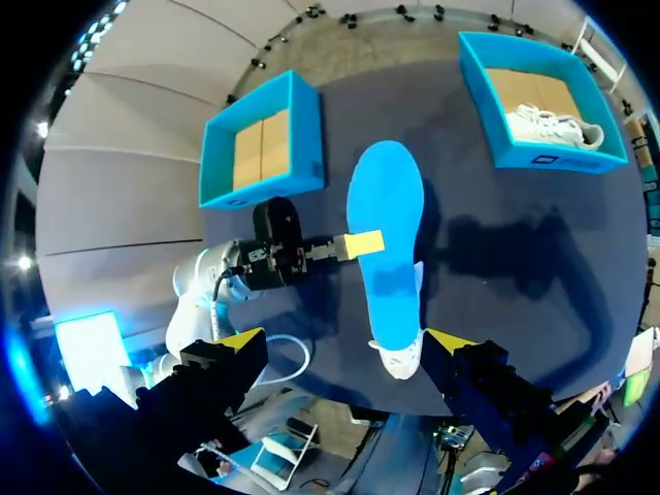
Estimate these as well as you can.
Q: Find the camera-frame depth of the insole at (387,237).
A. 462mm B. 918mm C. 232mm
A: C. 232mm
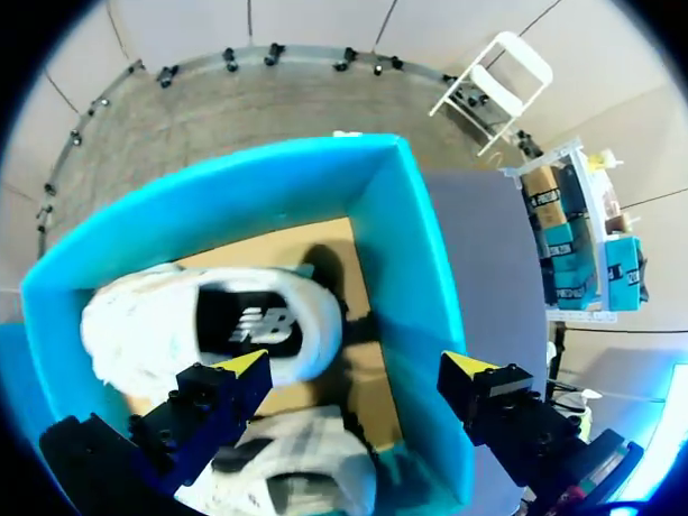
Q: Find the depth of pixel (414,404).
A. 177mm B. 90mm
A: A. 177mm
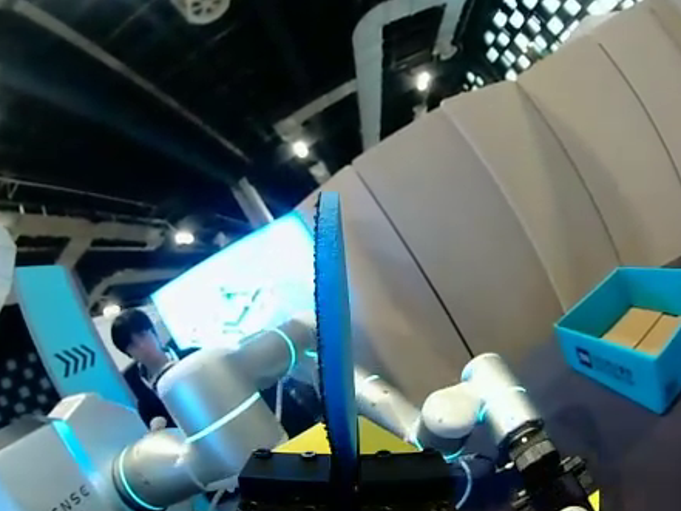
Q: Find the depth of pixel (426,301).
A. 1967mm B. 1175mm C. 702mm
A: A. 1967mm
